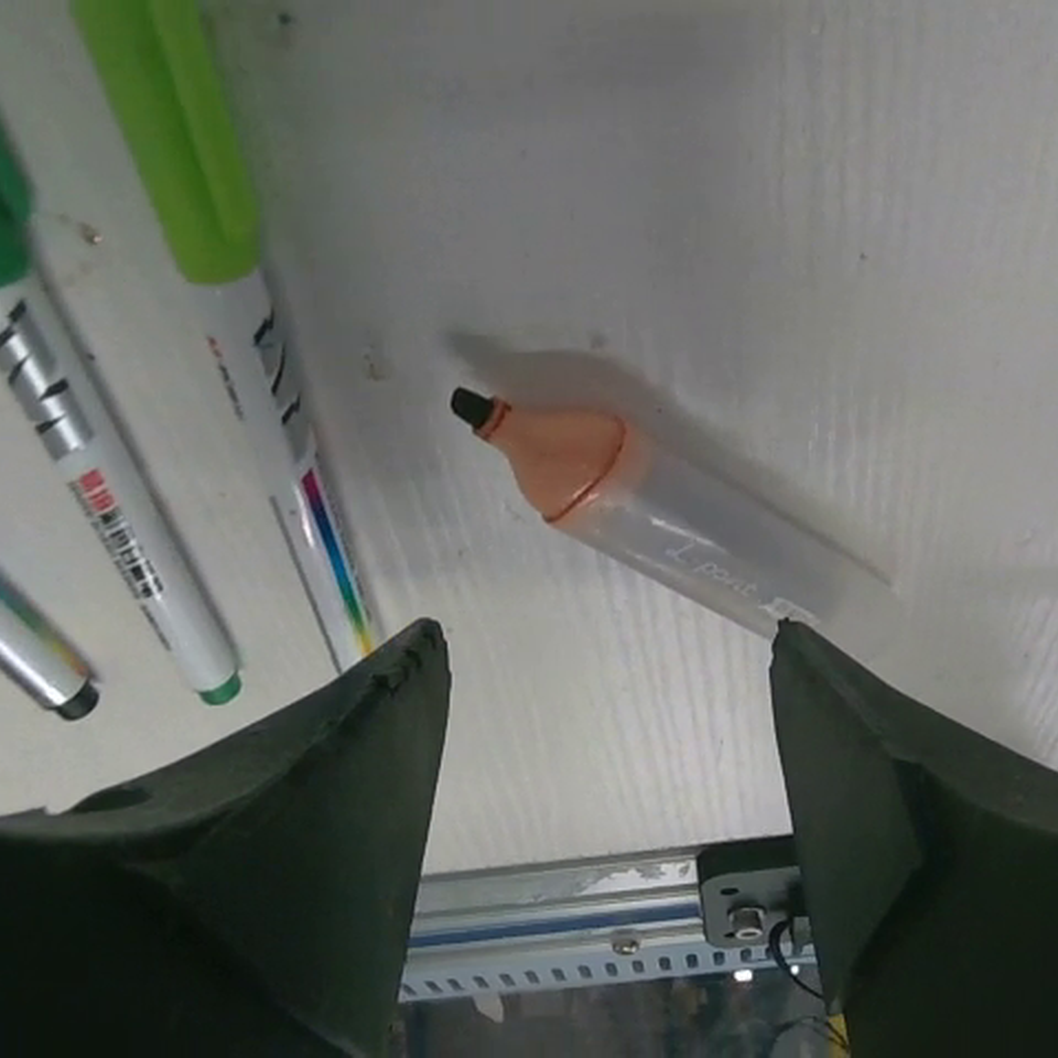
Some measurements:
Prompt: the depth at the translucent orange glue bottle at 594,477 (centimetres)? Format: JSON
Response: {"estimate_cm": 14.0}

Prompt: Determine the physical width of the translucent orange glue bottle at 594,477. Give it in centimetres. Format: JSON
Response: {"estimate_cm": 2.2}

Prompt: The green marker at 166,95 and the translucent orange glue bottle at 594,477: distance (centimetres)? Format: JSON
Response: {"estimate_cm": 7.6}

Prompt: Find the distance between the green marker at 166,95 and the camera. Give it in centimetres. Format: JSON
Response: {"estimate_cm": 9.8}

